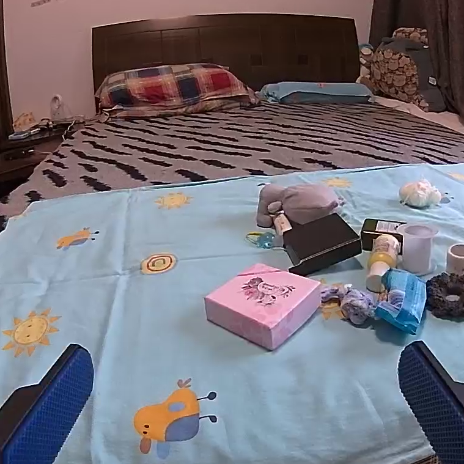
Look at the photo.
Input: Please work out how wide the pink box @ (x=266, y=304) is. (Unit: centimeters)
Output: 7.9
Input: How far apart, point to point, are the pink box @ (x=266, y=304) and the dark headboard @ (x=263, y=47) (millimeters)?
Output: 1899
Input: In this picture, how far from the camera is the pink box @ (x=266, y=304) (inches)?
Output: 12.3
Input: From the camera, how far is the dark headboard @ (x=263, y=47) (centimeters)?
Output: 185.5
